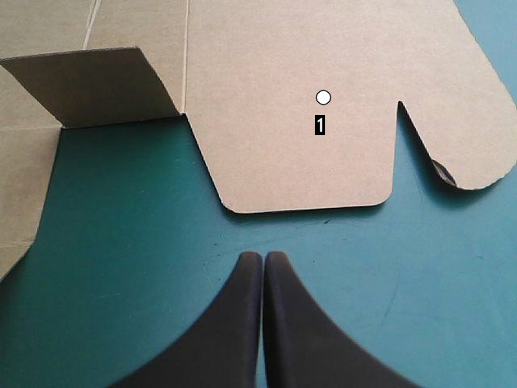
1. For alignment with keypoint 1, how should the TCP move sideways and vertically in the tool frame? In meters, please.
0.06 to the right; 0.01 up
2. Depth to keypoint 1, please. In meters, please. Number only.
0.35
